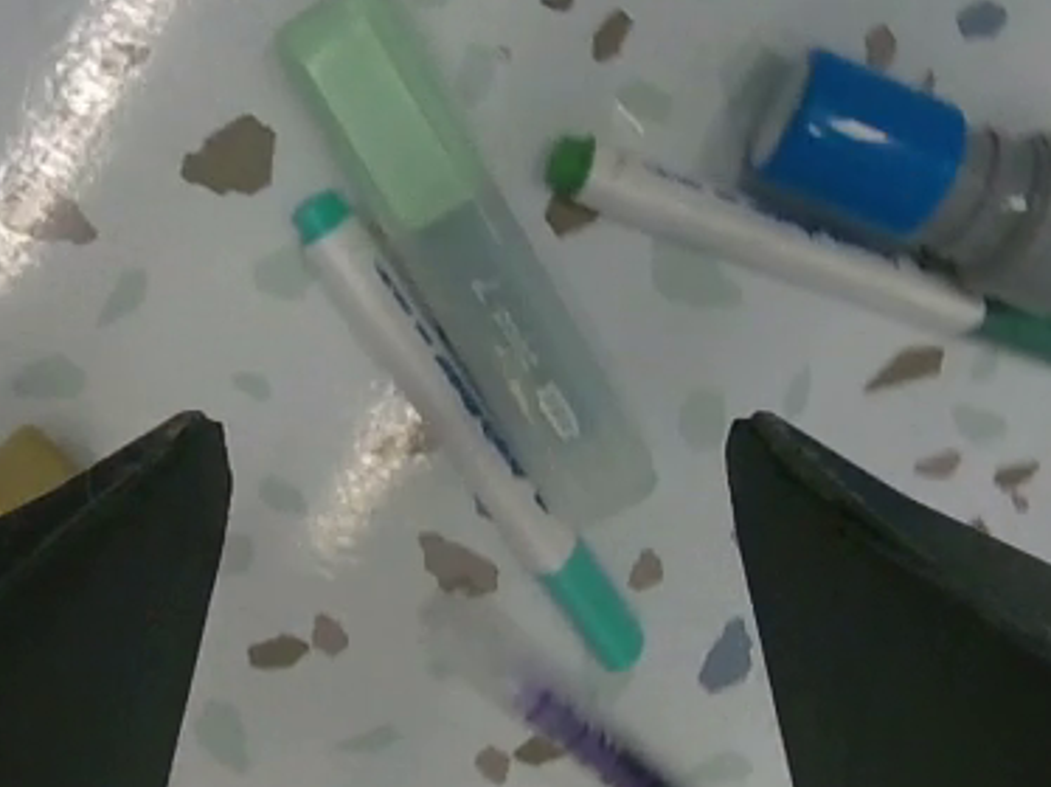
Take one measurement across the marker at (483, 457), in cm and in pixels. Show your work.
Real size ≈ 12.3 cm
Edges: (306, 204), (629, 664)
Size in the image = √((629 − 306)² + (664 − 204)²) = 562 px
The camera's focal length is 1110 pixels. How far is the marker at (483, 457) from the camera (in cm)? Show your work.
Depth = focal length × real size / size in the image = 1110 × 12.3 / 562 = 24.3 cm
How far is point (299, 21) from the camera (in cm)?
20.9
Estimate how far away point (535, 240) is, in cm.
22.8
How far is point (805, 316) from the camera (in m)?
0.233
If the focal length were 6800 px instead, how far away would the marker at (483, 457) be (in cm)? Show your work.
Depth = focal length × real size / size in the image = 6800 × 12.3 / 562 = 148.8 cm
